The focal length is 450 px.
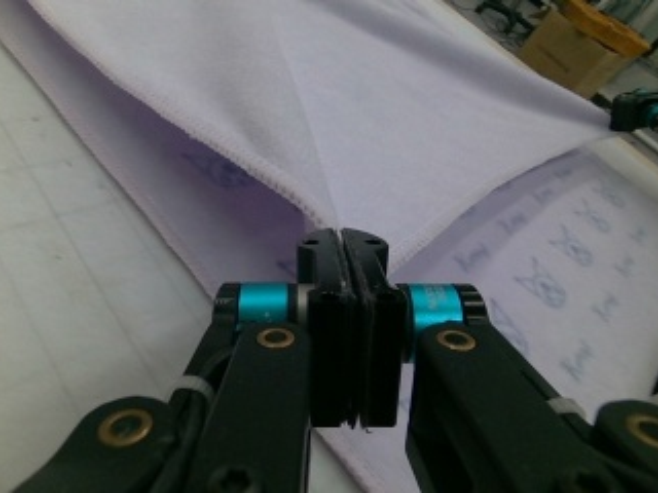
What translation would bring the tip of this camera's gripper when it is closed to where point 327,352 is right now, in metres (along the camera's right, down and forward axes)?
(-0.001, 0.012, -0.032)

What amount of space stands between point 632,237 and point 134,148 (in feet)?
1.018

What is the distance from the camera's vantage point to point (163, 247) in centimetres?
14.8

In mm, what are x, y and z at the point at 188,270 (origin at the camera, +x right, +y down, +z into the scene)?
(-47, 8, 147)

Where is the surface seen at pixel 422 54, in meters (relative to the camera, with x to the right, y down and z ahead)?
(0.066, -0.136, 0.321)

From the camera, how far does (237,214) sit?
173mm

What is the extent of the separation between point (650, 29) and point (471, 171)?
148.79 inches

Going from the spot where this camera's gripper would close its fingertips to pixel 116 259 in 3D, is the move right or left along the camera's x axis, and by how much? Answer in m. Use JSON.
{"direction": "left", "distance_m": 0.069}

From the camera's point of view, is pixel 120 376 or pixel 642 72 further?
pixel 642 72

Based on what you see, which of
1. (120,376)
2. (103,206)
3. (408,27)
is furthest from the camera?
(408,27)

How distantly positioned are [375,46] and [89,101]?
0.644 ft

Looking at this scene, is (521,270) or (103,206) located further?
(521,270)

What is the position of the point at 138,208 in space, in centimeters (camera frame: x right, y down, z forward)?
(-6.8, -1.4, 15.4)

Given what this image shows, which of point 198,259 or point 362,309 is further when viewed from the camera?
point 198,259

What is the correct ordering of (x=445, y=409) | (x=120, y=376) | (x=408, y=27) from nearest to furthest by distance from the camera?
(x=445, y=409), (x=120, y=376), (x=408, y=27)

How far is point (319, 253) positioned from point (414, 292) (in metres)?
0.022

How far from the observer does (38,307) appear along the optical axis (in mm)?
118

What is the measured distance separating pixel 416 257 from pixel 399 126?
84mm

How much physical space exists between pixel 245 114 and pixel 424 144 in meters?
0.112

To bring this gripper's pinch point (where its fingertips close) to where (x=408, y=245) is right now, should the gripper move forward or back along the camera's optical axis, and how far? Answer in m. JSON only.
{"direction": "forward", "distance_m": 0.070}

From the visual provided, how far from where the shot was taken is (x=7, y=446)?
0.315ft

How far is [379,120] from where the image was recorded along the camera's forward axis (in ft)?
0.794

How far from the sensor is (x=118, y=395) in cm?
11.3

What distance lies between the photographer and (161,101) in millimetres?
158

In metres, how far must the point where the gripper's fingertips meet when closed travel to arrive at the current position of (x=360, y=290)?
0.029

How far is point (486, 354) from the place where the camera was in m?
0.070

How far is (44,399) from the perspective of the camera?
0.105 m
